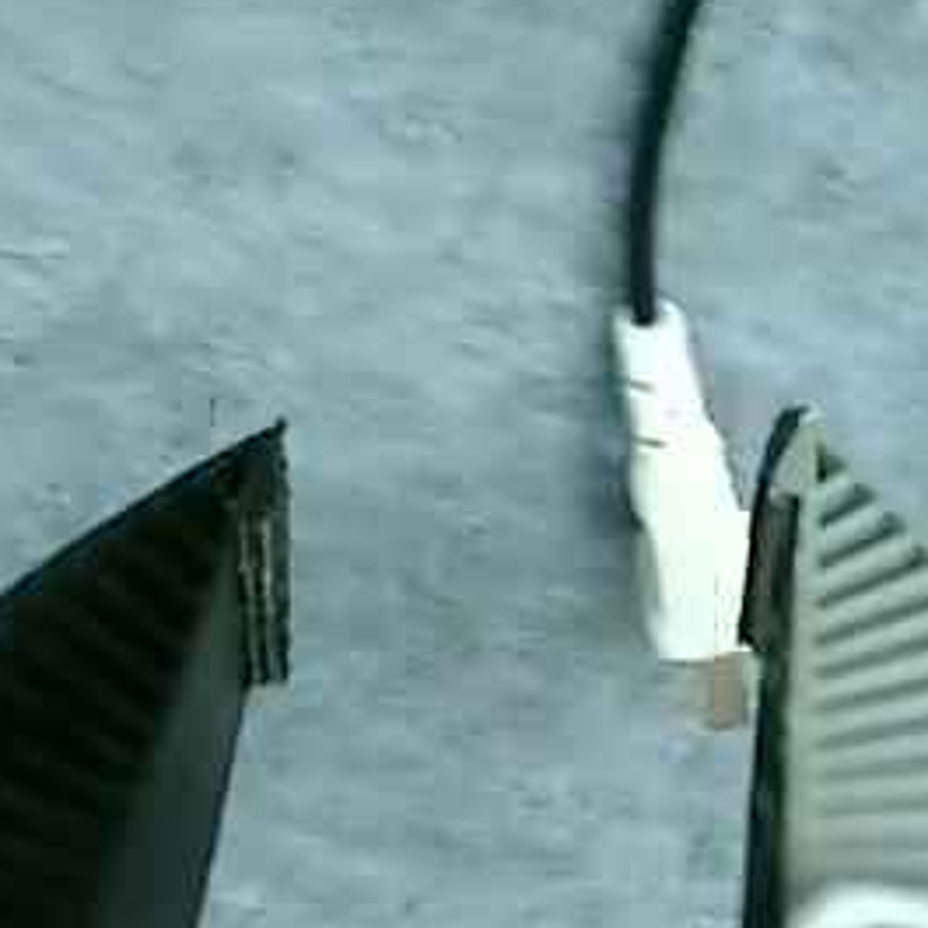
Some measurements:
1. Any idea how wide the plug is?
about 1.1 cm
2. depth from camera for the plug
about 17.9 cm
